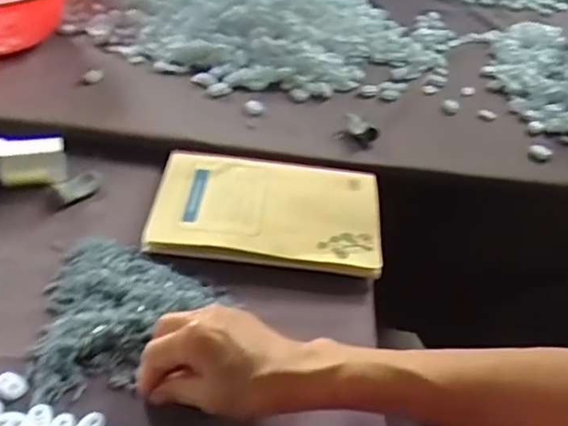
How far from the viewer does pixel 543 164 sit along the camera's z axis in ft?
2.23

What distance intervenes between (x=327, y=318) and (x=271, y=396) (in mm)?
141

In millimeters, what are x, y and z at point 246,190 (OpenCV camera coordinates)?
(-37, -22, 601)

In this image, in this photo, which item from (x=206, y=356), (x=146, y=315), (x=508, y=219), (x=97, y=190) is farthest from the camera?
(x=508, y=219)

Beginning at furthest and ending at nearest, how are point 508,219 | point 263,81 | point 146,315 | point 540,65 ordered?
point 540,65
point 263,81
point 508,219
point 146,315

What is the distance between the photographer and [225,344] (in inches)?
15.35

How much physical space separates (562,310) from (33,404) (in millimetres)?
597

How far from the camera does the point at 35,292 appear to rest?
509 millimetres

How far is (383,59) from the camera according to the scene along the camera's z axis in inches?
33.22

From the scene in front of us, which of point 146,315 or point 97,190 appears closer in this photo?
point 146,315

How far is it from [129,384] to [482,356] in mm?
245

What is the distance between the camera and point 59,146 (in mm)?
602

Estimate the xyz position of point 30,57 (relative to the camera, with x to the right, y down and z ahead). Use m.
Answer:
(-0.316, -0.194, 0.759)

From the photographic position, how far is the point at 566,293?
2.371ft

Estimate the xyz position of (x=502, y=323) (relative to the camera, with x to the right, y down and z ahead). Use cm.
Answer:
(26.5, 13.4, 75.5)

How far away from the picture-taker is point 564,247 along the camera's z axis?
68.0 cm

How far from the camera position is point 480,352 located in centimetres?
40.4

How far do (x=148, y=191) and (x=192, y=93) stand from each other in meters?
0.16

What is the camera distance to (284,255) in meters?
0.54

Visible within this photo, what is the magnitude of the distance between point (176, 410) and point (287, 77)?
458 millimetres

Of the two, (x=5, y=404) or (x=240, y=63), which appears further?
(x=240, y=63)

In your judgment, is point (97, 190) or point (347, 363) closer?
point (347, 363)

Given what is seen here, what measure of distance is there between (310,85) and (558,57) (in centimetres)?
37.9
